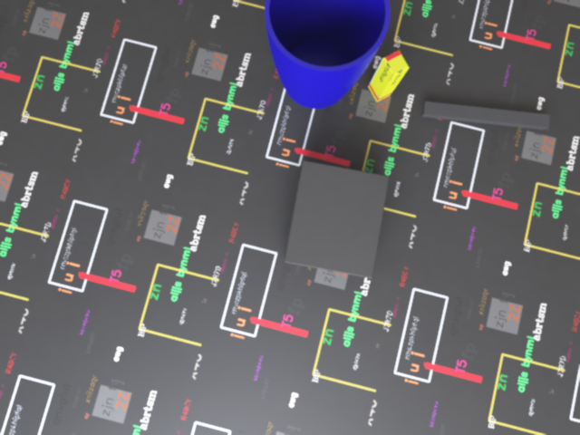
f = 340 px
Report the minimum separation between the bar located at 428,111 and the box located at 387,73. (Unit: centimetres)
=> 3.1cm.
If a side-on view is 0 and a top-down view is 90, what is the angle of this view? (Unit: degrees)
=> 85 degrees.
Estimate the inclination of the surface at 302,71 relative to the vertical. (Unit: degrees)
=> 1 degree.
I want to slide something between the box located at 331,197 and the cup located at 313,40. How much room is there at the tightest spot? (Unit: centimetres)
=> 5.1cm.
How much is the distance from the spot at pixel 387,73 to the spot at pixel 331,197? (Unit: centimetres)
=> 10.8cm.
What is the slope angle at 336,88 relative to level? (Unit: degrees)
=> 84 degrees.
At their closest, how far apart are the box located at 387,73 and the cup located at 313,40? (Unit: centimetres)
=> 0.9cm.
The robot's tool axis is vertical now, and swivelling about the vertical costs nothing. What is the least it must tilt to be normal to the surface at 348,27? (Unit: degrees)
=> 82 degrees.
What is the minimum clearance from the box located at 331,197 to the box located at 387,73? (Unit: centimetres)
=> 7.3cm.
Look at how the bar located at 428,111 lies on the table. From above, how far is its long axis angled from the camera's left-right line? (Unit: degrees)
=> 6 degrees.
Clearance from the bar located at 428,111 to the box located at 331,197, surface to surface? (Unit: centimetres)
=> 7.3cm.
